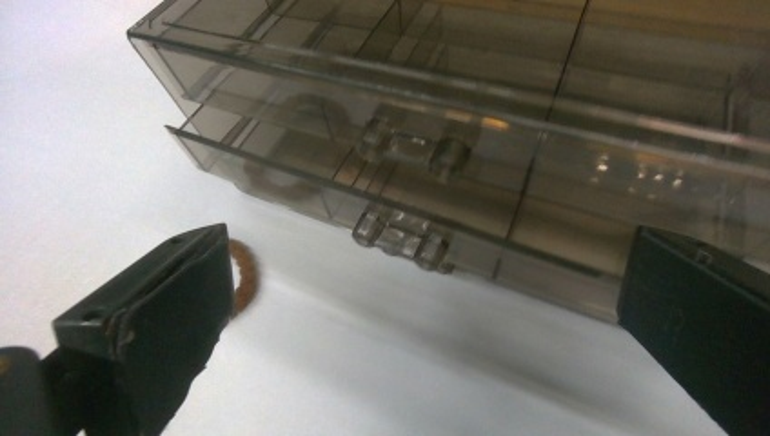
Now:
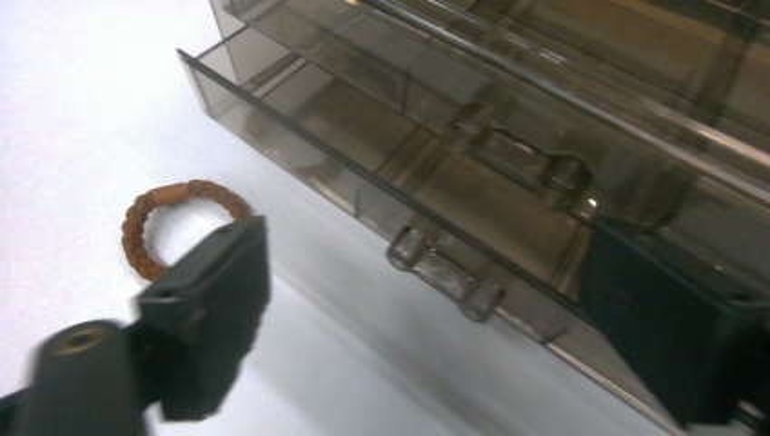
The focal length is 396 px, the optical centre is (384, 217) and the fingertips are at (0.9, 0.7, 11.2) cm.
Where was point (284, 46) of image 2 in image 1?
[236, 113]
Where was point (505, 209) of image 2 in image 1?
[454, 190]
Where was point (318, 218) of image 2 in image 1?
[306, 242]
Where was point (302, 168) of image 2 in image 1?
[279, 192]
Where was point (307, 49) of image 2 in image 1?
[255, 113]
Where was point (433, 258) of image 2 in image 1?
[389, 232]
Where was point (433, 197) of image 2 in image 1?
[392, 196]
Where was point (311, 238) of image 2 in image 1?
[304, 259]
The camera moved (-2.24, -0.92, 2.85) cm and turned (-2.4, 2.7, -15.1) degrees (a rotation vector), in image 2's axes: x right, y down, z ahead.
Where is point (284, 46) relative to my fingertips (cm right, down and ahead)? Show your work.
Match in image 1: (236, 113)
Lens distortion: small
Without the rotation = (236, 113) rotated by (2.4, -2.7, 15.1) degrees = (248, 54)
Disparity in x = 248 - 284 = -36 px
Pixels from centre = 248 - 384 = -136 px
Depth = (focal length × move right - pixels from centre × move ahead) / disparity = (396 × (-2.24) - (-136) × 2.85) / (-36) = (-887.04 - (-387.6)) / (-36) = -499.44 / (-36) = 13.9 cm
Right of the camera = (x - centre x) × depth / focal length = (284 - 384) × 13.9 / 396 = -3.5 cm
Down from the camera = (y - centre y) × depth / focal length = (46 - 217) × 13.9 / 396 = -6.0 cm
Offset = (right, down, depth) - fingertips = (-3.5, -6.0, 13.9) - (0.9, 0.7, 11.2) = (-4.4, -6.7, 2.7) cm
Would the fingertips close on that exact spot? no
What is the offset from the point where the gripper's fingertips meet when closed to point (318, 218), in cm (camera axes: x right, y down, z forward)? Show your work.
Match in image 1: (306, 242)
Lens distortion: small
Without the rotation = (306, 242) rotated by (2.4, -2.7, 15.1) degrees = (285, 202)
Disparity in x = 285 - 318 = -33 px
Pixels from centre = 285 - 384 = -99 px
Depth = (focal length × move right - pixels from centre × move ahead) / disparity = (396 × (-2.24) - (-99) × 2.85) / (-33) = (-887.04 - (-282.15)) / (-33) = -604.89 / (-33) = 18.3 cm
Right of the camera = (x - centre x) × depth / focal length = (318 - 384) × 18.3 / 396 = -3.0 cm
Down from the camera = (y - centre y) × depth / focal length = (218 - 217) × 18.3 / 396 = 0.0 cm
Offset = (right, down, depth) - fingertips = (-3.0, 0.0, 18.3) - (0.9, 0.7, 11.2) = (-3.9, -0.7, 7.1) cm
Would the fingertips close on that exact spot? no
